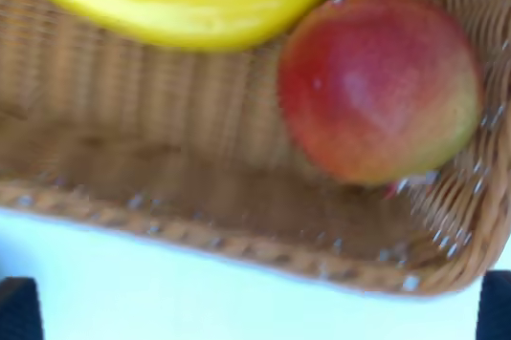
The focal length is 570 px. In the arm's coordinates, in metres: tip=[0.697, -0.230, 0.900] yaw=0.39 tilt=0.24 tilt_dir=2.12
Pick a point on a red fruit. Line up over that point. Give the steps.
Red fruit: at (381, 77)
Spot straight below the gripper: (261, 169)
Gap right in the image ≈ 0.045 m
Gap up in the image ≈ 0.044 m
Image right, in the arm's axes = (cos(yaw), sin(yaw)) = (cos(0.39), sin(0.39)) = (0.925, 0.380)
Image up, in the arm's axes = (-sin(yaw), cos(yaw)) = (-0.380, 0.925)
Move = gap right × image right + gap up × image up = 0.045 × (0.925, 0.380) + 0.044 × (-0.380, 0.925) = (0.025, 0.058) m
New position = tip + move = (0.697, -0.230) + (0.025, 0.058) = (0.722, -0.172) m
Length of the move = √(0.025² + 0.058²) = 0.063 m
Lined up already (within 0.02 m)? 0.063 ≥ 0.02, so no
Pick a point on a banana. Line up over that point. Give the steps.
Banana: at (226, 5)
Spot straight below the gripper: (261, 169)
Gap right in the image ≈ -0.015 m
Gap up in the image ≈ 0.076 m
Image right, in the arm's axes = (cos(yaw), sin(yaw)) = (cos(0.39), sin(0.39)) = (0.925, 0.380)
Image up, in the arm's axes = (-sin(yaw), cos(yaw)) = (-0.380, 0.925)
Move = gap right × image right + gap up × image up = -0.015 × (0.925, 0.380) + 0.076 × (-0.380, 0.925) = (-0.043, 0.065) m
New position = tip + move = (0.697, -0.230) + (-0.043, 0.065) = (0.654, -0.165) m
Length of the move = √((-0.043)² + 0.065²) = 0.078 m
Lined up already (within 0.02 m)? 0.078 ≥ 0.02, so no
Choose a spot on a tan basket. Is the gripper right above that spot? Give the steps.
Tan basket: at (68, 119)
Spot straight below the gripper: (261, 169)
Gap right in the image ≈ -0.096 m
Gap up in the image ≈ 0.024 m
Image right, in the arm's axes = (cos(yaw), sin(yaw)) = (cos(0.39), sin(0.39)) = (0.925, 0.380)
Image up, in the arm's axes = (-sin(yaw), cos(yaw)) = (-0.380, 0.925)
Move = gap right × image right + gap up × image up = -0.096 × (0.925, 0.380) + 0.024 × (-0.380, 0.925) = (-0.098, -0.014) m
New position = tip + move = (0.697, -0.230) + (-0.098, -0.014) = (0.599, -0.244) m
Length of the move = √((-0.098)² + (-0.014)²) = 0.099 m
Lined up (within 0.02 m)? 0.099 ≥ 0.02, so no
